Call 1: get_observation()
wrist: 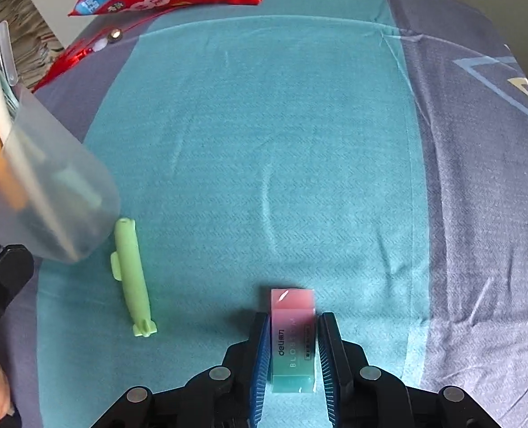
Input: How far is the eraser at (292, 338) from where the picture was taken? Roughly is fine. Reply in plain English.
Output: From the lens, the eraser at (292, 338) is about 11cm away.
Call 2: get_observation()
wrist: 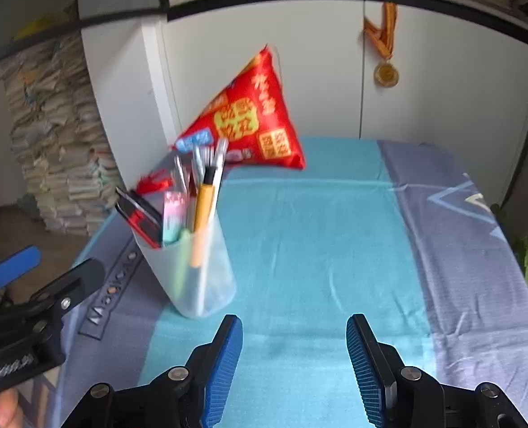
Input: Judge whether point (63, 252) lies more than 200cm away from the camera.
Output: No
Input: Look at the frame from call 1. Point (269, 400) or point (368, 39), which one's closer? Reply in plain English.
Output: Of point (368, 39) and point (269, 400), the camera is closer to point (269, 400).
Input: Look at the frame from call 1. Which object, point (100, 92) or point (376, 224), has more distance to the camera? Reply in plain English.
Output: Between point (100, 92) and point (376, 224), the one lying at greater depth is point (100, 92).
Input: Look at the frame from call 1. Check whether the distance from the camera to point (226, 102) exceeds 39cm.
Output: No
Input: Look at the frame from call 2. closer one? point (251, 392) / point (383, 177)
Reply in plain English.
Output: Checking point (251, 392) against point (383, 177), the one with less depth is point (251, 392).
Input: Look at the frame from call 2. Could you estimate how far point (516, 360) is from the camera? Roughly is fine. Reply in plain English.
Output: The estimated depth of point (516, 360) from the camera is 14cm.
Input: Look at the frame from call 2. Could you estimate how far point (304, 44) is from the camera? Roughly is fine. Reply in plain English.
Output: Along the camera's viewing axis, point (304, 44) is 59cm out.
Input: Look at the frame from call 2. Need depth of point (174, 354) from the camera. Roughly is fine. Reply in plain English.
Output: From where the picture was taken, point (174, 354) is about 21cm away.
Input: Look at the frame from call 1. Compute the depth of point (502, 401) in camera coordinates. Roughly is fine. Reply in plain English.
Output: Point (502, 401) lies at roughly 9cm from the camera.
